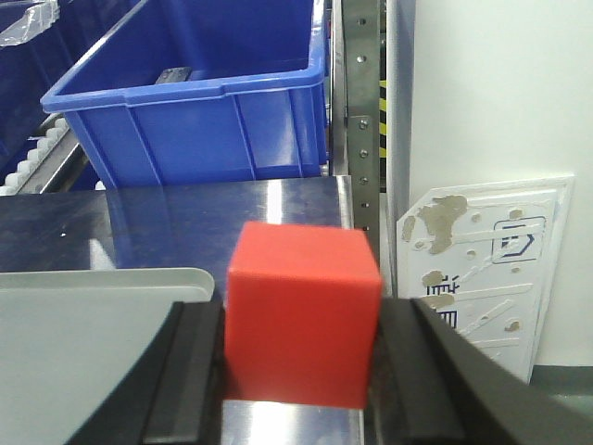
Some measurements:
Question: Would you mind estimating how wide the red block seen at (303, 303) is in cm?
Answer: 3.2 cm

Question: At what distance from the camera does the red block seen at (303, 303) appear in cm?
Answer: 9.5 cm

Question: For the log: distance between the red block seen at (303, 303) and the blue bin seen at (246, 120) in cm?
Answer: 49.3 cm

